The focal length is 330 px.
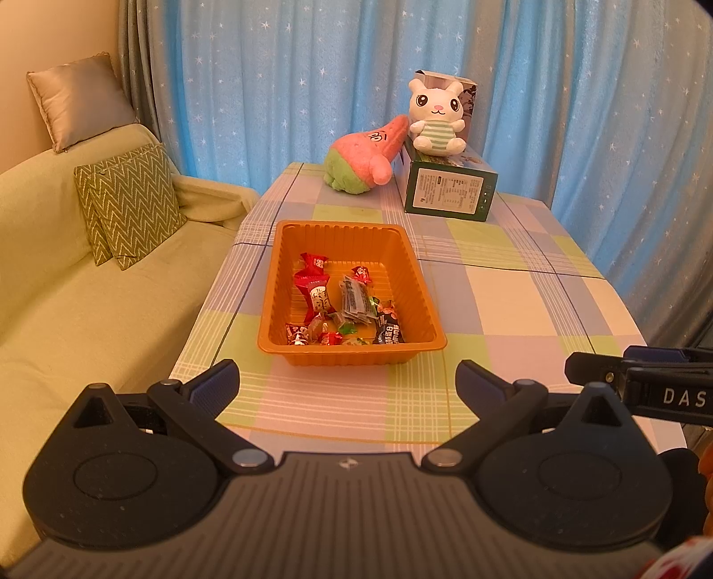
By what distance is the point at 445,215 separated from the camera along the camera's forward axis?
73.0 cm

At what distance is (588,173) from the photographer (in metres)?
0.849

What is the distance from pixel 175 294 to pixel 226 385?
976 millimetres

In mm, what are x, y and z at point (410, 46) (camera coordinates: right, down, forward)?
(184, -701, 800)

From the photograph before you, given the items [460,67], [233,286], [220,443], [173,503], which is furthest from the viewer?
[460,67]

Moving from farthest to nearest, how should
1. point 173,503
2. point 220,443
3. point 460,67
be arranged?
1. point 460,67
2. point 220,443
3. point 173,503

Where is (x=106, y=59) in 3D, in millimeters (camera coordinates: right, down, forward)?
(-1095, -1009, 943)

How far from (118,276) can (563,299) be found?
1.289m

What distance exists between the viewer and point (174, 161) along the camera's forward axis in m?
1.312

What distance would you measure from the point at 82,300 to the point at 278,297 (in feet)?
2.998

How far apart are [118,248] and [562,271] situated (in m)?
1.339

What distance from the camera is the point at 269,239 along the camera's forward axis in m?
0.609

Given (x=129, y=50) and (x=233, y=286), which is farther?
(x=129, y=50)

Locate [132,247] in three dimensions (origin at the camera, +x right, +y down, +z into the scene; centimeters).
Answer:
(-77.6, -12.2, 101.2)

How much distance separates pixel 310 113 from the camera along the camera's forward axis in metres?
1.021

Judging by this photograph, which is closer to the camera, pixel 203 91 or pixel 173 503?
pixel 173 503

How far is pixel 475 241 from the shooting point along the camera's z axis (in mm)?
668

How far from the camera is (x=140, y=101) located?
3.729 feet

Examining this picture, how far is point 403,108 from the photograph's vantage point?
93.9cm

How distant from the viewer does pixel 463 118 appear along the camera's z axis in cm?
71.0

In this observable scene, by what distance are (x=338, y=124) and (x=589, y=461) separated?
1.115 m

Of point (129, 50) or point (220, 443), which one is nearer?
point (220, 443)

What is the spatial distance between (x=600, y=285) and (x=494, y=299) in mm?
318
